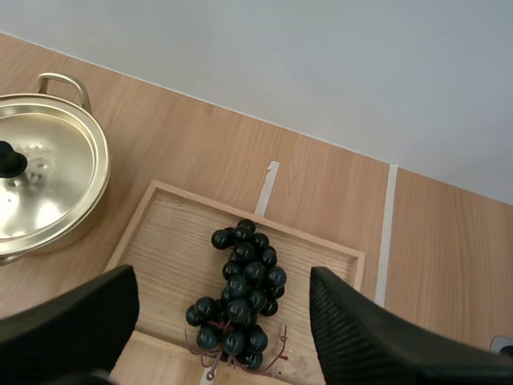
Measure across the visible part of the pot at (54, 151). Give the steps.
Real span: about 18.1 cm
Edge pixels: (54, 73), (54, 249)
Span in pixels = 249 - 73 = 176 px
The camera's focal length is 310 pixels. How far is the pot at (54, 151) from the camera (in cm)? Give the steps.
Distance = focal length * real span / span in pixels = 310 * 18.1 / 176 = 31.9 cm
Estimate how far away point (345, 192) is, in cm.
41.4
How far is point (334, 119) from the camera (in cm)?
40.1
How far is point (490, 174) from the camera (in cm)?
40.5
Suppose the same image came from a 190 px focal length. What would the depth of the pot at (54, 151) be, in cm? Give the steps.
Distance = focal length * real span / span in pixels = 190 * 18.1 / 176 = 19.5 cm
